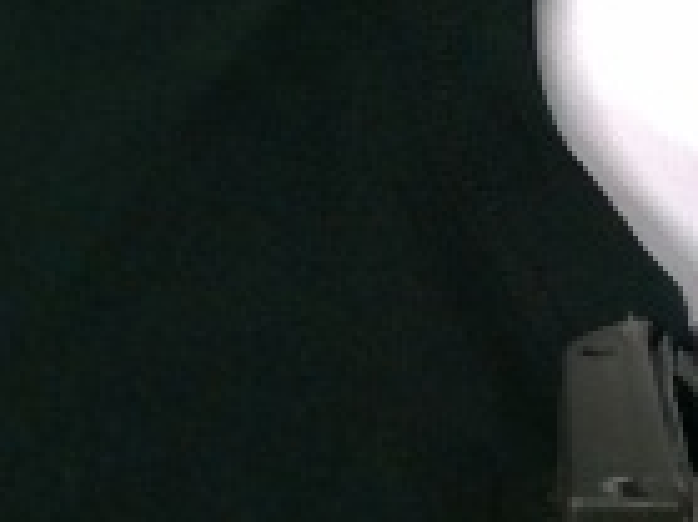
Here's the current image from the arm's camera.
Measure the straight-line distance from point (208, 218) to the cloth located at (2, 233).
0.033 meters

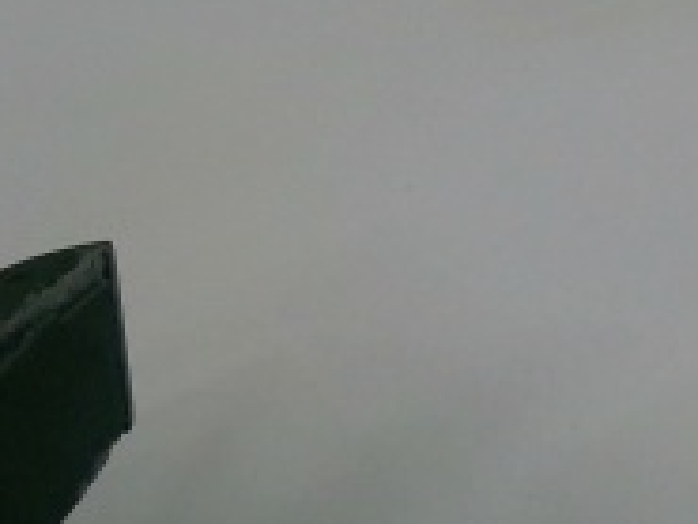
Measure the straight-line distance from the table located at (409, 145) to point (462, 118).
0.022 meters

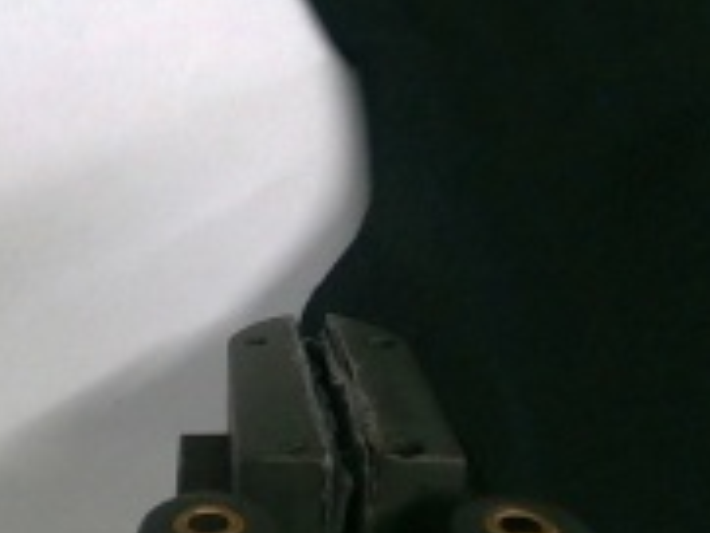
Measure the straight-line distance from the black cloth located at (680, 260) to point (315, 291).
0.071 meters

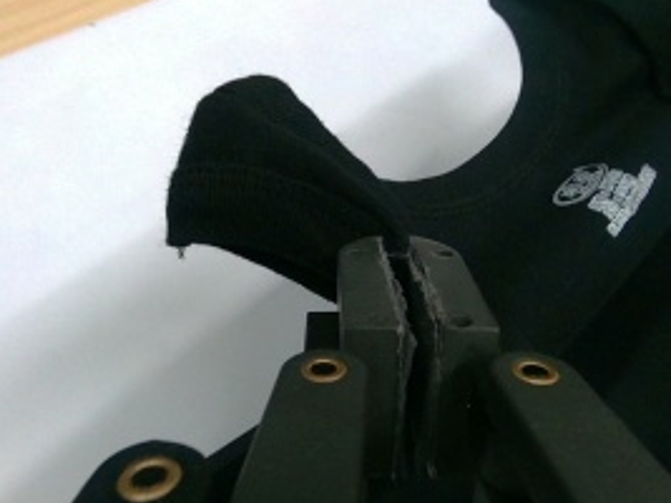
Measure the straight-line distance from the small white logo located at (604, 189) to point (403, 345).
0.091 meters

